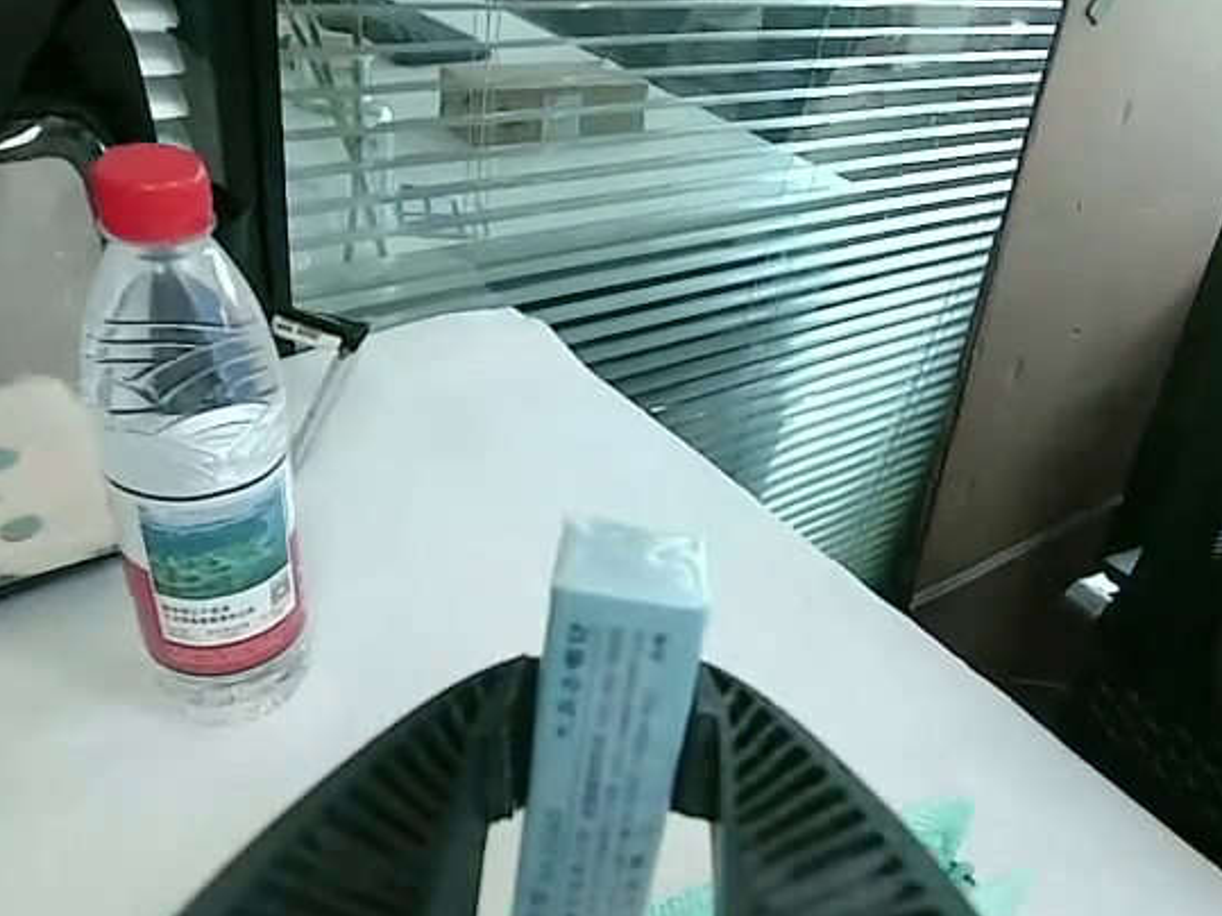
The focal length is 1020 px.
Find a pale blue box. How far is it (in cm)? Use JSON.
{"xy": [617, 635], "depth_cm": 12.3}
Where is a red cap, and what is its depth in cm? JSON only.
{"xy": [155, 198], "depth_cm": 29.1}
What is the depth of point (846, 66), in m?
0.819
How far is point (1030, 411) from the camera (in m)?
1.150
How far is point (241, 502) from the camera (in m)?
0.355
